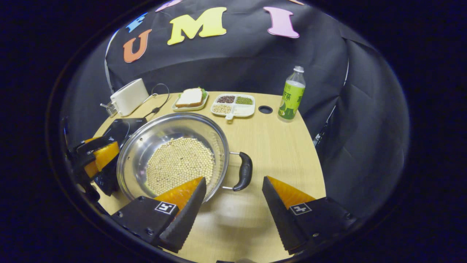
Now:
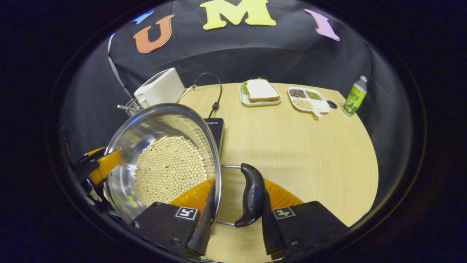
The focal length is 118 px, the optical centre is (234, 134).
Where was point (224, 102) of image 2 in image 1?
[164, 107]
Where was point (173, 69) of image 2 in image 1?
[140, 79]
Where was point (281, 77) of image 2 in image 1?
[229, 86]
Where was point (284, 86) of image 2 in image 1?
[217, 93]
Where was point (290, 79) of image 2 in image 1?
[239, 88]
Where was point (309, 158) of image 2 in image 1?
[194, 157]
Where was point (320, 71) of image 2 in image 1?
[273, 76]
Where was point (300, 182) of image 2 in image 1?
[173, 175]
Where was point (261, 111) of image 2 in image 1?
hidden
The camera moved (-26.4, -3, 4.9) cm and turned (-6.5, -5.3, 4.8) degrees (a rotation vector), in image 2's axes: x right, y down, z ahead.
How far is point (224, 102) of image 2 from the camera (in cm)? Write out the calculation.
Same point in image 1: (164, 107)
Lens distortion: too large to triangulate
Depth ~ 43.6 cm
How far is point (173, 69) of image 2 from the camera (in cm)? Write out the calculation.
Same point in image 1: (140, 79)
Lens distortion: too large to triangulate
Depth ~ 41.3 cm
